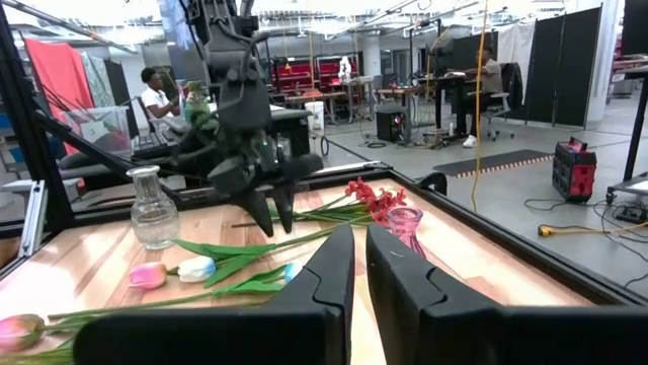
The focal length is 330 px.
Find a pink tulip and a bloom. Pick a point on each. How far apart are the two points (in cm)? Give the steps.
Pink tulip: at (147, 275), depth: about 43.7 cm
Bloom: at (196, 269), depth: about 44.8 cm
Offset in the image plane: about 6.4 cm
Depth offset = 44.8 - 43.7 = 1.1 cm
Distance = sqrt(offset in the image plane^2 + depth offset^2) = sqrt(6.4^2 + 1.1^2) = 6.5 cm
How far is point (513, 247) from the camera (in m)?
0.45
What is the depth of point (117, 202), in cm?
77.3
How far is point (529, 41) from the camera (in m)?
5.36
